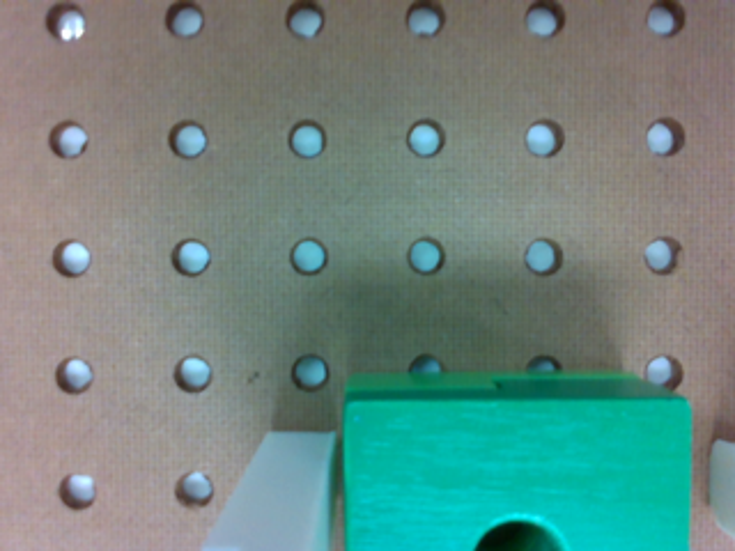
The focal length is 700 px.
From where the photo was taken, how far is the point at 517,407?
0.122 meters

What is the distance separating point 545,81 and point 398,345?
64 mm

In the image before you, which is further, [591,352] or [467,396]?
[591,352]

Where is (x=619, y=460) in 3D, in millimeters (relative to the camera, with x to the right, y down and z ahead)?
(43, 32, 122)

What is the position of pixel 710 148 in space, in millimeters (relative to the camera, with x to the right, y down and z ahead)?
(72, -27, 150)

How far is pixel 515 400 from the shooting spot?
0.122 metres

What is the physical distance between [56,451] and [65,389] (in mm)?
14

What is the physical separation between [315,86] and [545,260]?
0.204 ft

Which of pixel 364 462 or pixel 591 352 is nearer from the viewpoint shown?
pixel 364 462

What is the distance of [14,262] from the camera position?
0.498 feet

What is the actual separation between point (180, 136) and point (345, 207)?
3.9 cm

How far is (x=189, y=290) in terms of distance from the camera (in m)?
0.152

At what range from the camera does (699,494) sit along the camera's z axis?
0.502 feet

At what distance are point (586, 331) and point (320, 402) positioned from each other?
0.059 meters

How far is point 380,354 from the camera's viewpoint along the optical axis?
0.152 m

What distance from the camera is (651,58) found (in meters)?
0.150

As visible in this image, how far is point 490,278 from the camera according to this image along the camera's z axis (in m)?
0.151

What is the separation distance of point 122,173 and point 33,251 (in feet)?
0.083

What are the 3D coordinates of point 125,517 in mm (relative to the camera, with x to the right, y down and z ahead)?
(-53, 53, 154)

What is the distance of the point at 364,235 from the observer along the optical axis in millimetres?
151
